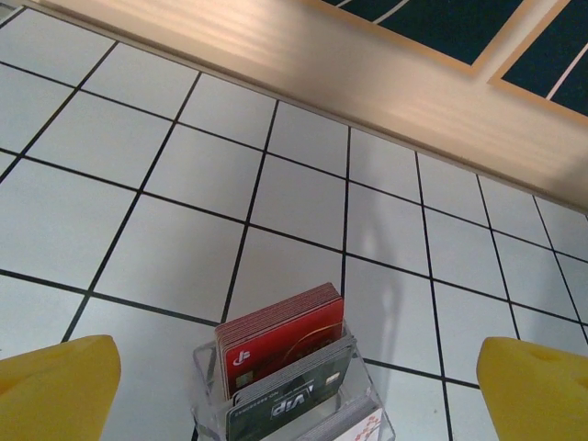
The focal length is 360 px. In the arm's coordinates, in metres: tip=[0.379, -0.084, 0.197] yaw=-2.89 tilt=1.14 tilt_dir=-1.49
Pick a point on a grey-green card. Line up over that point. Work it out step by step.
Grey-green card: pixel (294, 400)
Spot straight below the gripper: (208, 427)
Error right in the image: about 0.051 m
Error up in the image: about 0.019 m
Image right, in the arm's axes = (cos(yaw), sin(yaw)) = (cos(-2.89), sin(-2.89)) = (-0.969, -0.249)
Image up, in the arm's axes = (-sin(yaw), cos(yaw)) = (0.249, -0.969)
Move = error right * image right + error up * image up = 0.051 * (-0.969, -0.249) + 0.019 * (0.249, -0.969) = (-0.045, -0.031) m
Goal = tip + move = (0.379, -0.084) + (-0.045, -0.031) = (0.334, -0.115) m
Distance to move = sqrt((-0.045)^2 + (-0.031)^2) = 0.055 m
Already lined up (within 0.02 m)? 0.055 >= 0.02, so no
